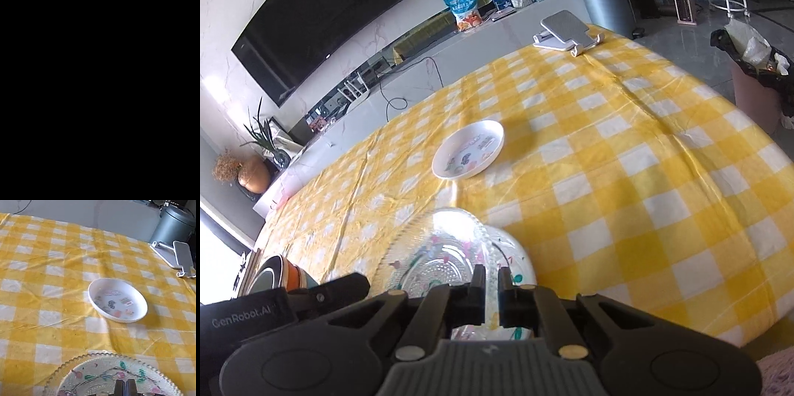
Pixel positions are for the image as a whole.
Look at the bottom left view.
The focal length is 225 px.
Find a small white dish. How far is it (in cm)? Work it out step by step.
Position in the image: (118, 300)
Endpoints: (91, 282), (142, 318)
Span in pixels = √((142 − 91)² + (318 − 282)²) = 62 px
Physical span ≈ 9.4 cm
Depth = focal length × physical span ÷ span in pixels = 225 × 9.4 ÷ 62 = 34.1 cm
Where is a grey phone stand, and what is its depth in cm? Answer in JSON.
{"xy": [182, 258], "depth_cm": 51.2}
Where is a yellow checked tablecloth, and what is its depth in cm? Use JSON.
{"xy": [21, 266], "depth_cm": 31.7}
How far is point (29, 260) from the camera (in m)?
0.334
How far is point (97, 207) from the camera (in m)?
1.331
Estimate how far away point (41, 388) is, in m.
0.207
